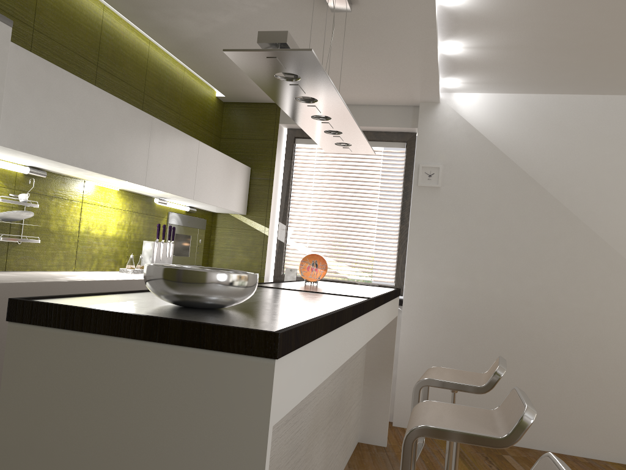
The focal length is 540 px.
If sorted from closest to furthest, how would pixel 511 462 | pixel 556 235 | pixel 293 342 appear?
1. pixel 293 342
2. pixel 511 462
3. pixel 556 235

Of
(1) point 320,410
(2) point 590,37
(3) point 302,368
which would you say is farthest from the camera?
(2) point 590,37

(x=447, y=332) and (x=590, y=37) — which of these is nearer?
(x=590, y=37)

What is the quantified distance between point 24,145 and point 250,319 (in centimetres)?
160

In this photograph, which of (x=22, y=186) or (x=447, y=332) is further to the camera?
(x=447, y=332)

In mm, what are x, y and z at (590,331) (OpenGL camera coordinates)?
(2094, -727, -4095)

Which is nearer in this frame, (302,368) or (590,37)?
(302,368)

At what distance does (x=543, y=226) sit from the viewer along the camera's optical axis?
422 cm

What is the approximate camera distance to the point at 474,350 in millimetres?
4287

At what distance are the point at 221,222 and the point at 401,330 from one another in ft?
6.19

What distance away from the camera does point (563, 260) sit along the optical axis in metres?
4.17

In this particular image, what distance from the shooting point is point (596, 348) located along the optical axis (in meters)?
4.08

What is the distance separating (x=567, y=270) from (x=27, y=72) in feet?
12.4

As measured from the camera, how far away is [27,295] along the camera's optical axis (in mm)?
2252

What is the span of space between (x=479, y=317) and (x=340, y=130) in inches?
86.3

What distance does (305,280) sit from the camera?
3394 mm

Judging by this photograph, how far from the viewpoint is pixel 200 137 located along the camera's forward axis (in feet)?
15.3

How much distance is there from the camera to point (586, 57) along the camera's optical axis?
3.53 m

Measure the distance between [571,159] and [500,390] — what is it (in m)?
1.87

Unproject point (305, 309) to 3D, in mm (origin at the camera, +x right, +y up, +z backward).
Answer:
(-22, -234, -1705)

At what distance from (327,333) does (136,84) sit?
2.79 metres

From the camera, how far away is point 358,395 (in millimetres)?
3758

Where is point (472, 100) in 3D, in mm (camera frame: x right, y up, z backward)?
(1297, 1098, -4414)
